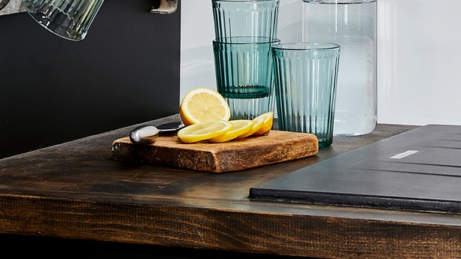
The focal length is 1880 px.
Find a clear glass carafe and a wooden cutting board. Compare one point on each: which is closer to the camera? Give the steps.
Clear glass carafe: pixel (345, 9), depth ≈ 220.3 cm
Wooden cutting board: pixel (219, 152), depth ≈ 192.4 cm
Compare the depths: 192.4 < 220.3
Closer to the camera: wooden cutting board
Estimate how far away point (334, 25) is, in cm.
220.8
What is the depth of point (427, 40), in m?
2.26
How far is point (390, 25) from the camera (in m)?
2.27
